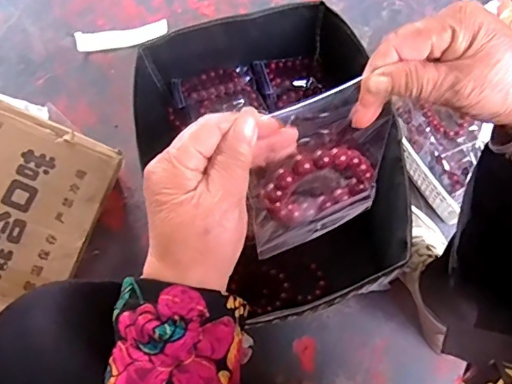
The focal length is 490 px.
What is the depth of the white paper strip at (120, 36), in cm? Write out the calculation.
Edge pixels: (75, 43), (168, 30)
True size ≈ 17.6 cm
Size in the image = √((168 - 75)² + (43 - 30)²) = 94 px
Depth = focal length × true size / size in the image = 490 × 17.6 / 94 = 91.7 cm
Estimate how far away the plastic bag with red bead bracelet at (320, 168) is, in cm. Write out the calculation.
Edge pixels: (361, 77), (259, 258)
True size ≈ 15.3 cm
Size in the image = √((361 - 259)² + (258 - 77)²) = 208 px
Depth = focal length × true size / size in the image = 490 × 15.3 / 208 = 36.0 cm
